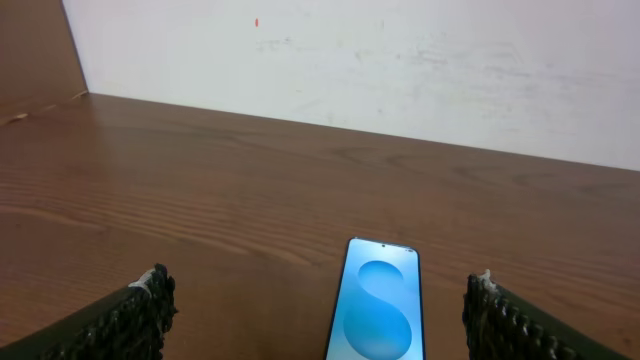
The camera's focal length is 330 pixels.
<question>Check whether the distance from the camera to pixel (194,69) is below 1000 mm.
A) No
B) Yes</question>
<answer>B</answer>
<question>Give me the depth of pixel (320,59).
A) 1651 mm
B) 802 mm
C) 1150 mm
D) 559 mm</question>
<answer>D</answer>
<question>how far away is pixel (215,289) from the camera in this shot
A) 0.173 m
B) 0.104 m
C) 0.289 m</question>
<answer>C</answer>
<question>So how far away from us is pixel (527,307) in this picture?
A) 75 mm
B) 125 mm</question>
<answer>A</answer>
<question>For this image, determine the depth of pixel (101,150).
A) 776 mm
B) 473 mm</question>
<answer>B</answer>
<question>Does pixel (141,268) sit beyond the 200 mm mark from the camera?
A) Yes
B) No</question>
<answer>A</answer>
